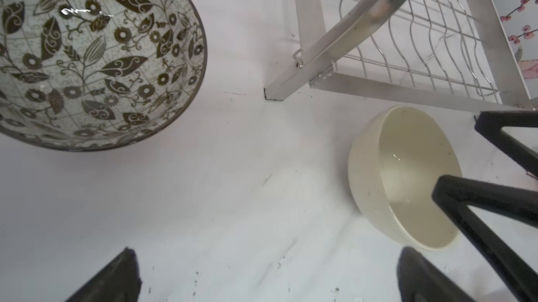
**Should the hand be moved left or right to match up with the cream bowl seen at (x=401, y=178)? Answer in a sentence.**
I'd say right.

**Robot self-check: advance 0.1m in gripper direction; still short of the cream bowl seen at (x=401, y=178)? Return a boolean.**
True

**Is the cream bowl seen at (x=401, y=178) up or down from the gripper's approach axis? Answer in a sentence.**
Move the gripper down.

